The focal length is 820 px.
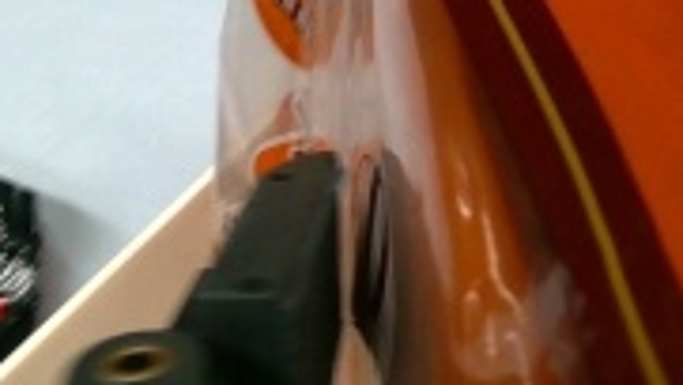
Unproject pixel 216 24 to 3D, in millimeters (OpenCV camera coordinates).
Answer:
(-47, -66, 325)

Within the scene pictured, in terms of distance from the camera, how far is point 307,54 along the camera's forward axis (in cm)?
12.7

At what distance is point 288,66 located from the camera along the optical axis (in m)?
0.137

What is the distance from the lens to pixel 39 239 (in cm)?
27.3

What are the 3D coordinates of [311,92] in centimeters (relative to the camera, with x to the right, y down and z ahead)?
(-0.4, -1.5, 12.5)

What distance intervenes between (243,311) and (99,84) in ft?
0.866

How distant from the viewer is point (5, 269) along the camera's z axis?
0.884 feet

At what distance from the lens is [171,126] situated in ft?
0.984

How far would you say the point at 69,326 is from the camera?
199 mm

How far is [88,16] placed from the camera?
34.4 centimetres

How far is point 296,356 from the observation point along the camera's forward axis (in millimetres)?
74

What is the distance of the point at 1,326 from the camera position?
0.845ft

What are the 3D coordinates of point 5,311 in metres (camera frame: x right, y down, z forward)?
(-0.100, 0.035, 0.260)
